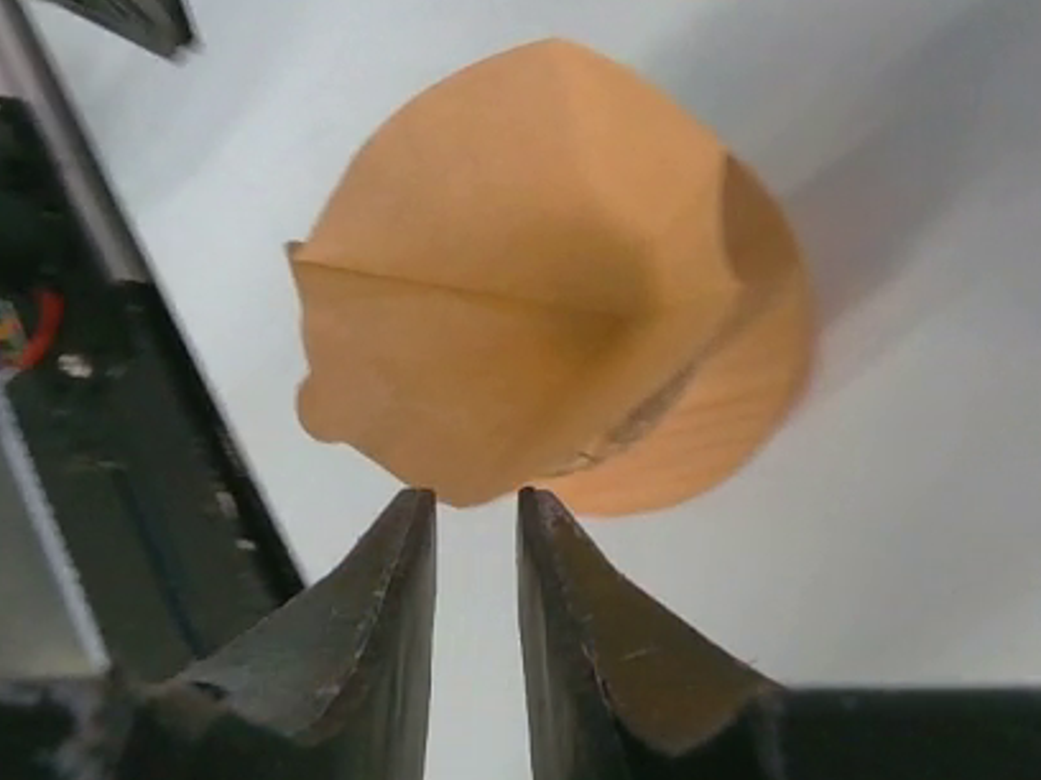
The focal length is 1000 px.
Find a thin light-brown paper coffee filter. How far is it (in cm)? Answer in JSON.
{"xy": [554, 289], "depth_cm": 28.6}
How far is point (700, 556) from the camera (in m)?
0.421
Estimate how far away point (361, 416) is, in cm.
25.1
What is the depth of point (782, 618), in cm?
40.5
